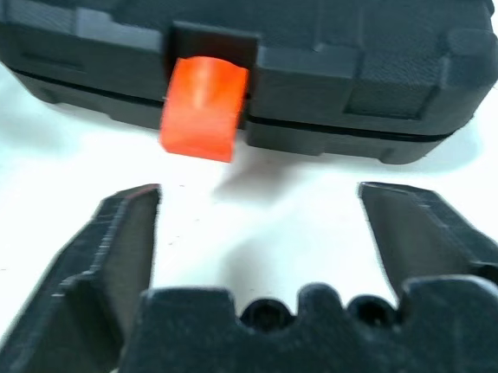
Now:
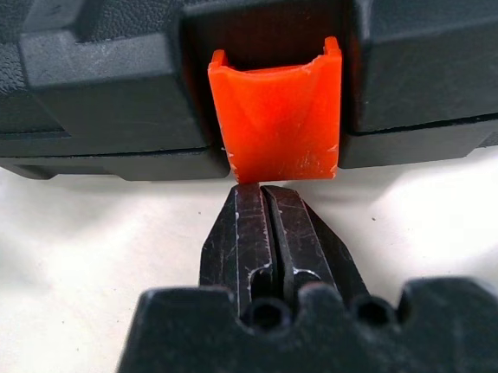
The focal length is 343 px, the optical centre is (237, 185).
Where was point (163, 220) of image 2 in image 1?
[127, 144]
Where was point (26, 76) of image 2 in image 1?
[75, 29]
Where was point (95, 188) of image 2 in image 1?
[83, 114]
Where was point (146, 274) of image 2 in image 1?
[108, 174]
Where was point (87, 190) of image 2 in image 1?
[76, 114]
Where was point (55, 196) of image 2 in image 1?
[52, 113]
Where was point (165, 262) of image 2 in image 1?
[122, 169]
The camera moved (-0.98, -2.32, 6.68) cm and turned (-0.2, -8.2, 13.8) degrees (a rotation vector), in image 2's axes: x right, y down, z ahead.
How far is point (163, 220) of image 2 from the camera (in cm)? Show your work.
Match in image 1: (127, 144)
Lens distortion: small
Without the rotation = (127, 144) rotated by (0.2, 8.2, -13.8) degrees = (172, 165)
Disparity in y = 165 − 220 = -55 px
Pixels from centre = 165 − 185 = -20 px
Depth = (focal length × move down − pixels from centre × move ahead) / disparity = (343 × (-2.32) − (-20) × 6.68) / (-55) = (-795.76 − (-133.6)) / (-55) = -662.16 / (-55) = 12.0 cm
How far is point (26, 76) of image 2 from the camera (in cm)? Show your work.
Match in image 1: (75, 29)
Lens distortion: small
Without the rotation = (75, 29) rotated by (0.2, 8.2, -13.8) degrees = (101, 72)
Disparity in x = 101 − 26 = 75 px
Pixels from centre = 101 − 237 = -136 px
Depth = (focal length × move right − pixels from centre × move ahead) / disparity = (343 × (-0.98) − (-136) × 6.68) / 75 = (-336.14 − (-908.48)) / 75 = 572.34 / 75 = 7.6 cm
